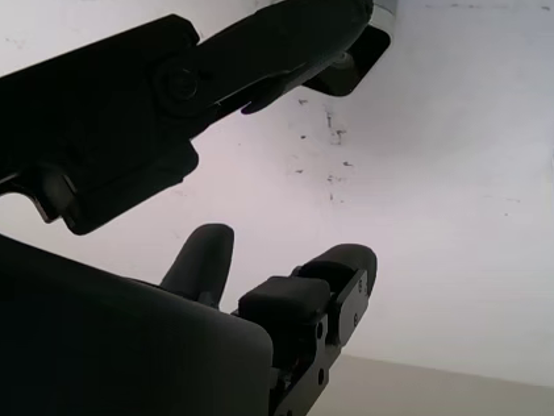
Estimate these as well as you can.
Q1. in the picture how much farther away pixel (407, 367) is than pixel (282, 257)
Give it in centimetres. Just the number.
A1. 32.7

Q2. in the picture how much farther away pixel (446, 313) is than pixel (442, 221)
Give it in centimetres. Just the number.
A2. 17.8

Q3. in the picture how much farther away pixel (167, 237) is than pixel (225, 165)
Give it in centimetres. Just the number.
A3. 13.7

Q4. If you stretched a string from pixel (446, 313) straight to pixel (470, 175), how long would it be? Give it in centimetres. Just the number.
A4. 26.7

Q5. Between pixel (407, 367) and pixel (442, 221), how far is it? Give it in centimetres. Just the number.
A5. 50.3

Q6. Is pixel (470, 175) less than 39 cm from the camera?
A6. Yes

